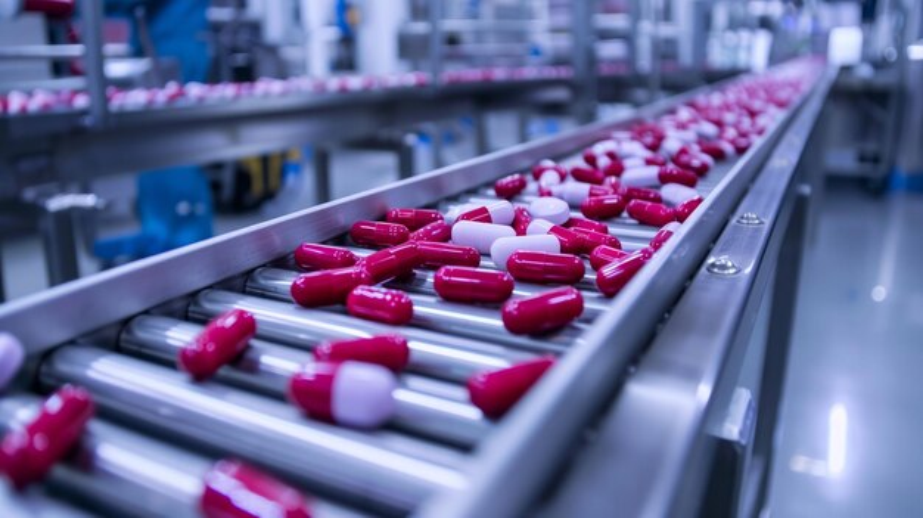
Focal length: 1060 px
Length of the straight line joining the pill on conveyor at [345, 393] and the white capsule at [522, 244]?
Answer: around 10.4 cm
The red capsule at [367, 351] or the white capsule at [522, 244]: which one is farther away from the camera?
Answer: the white capsule
please estimate depth for the pill on conveyor at [345, 393]
Answer: around 20.4 cm
Whats the length of the red capsule at [367, 351]
Answer: around 2.0 cm
Please report the distance between the lens and the metal roller at [291, 360].
Answer: around 23.1 cm
